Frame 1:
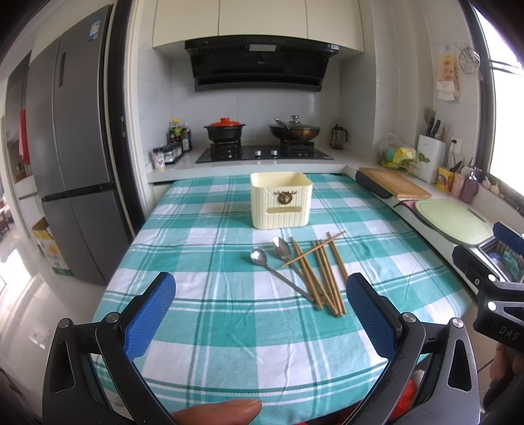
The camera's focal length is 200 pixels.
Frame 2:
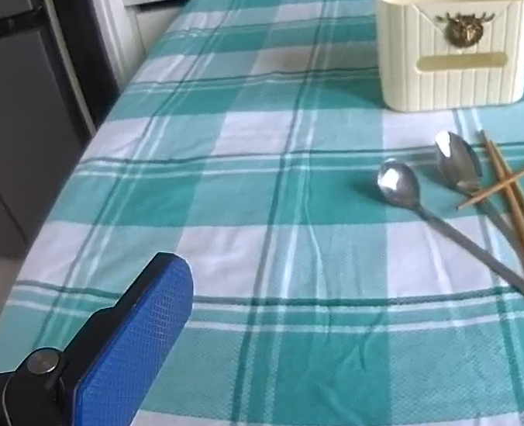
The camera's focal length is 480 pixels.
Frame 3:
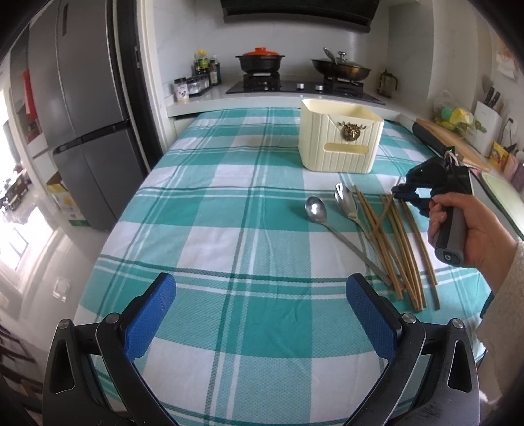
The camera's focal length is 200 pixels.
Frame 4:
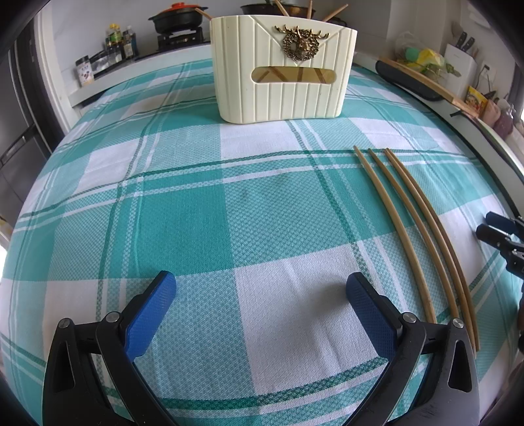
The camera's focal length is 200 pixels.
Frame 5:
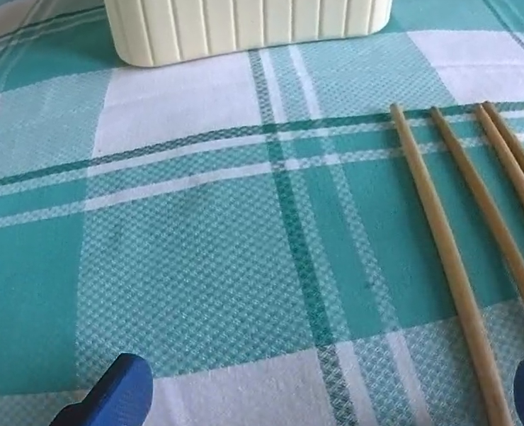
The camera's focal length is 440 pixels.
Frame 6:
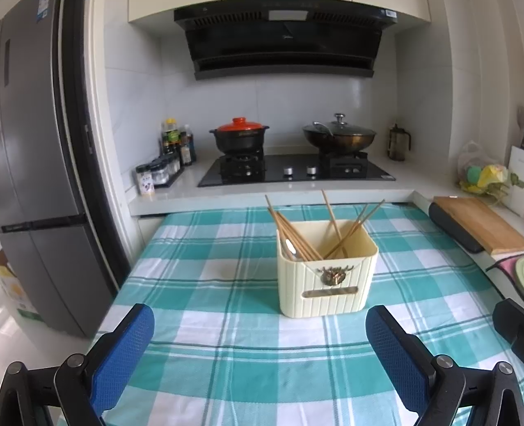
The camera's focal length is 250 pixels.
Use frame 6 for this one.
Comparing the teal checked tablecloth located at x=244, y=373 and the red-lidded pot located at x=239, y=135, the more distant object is the red-lidded pot.
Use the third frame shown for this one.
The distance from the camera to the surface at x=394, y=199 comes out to 33.2 cm.
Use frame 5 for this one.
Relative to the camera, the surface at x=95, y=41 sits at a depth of 24.8 cm.
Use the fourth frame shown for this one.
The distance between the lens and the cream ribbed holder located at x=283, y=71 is 16.7 cm.
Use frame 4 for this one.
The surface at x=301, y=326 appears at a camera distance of 9.6 cm.
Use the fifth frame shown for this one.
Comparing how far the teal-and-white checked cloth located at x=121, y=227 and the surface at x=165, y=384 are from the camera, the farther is the teal-and-white checked cloth located at x=121, y=227.
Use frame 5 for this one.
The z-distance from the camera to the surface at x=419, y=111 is 18.8 cm.
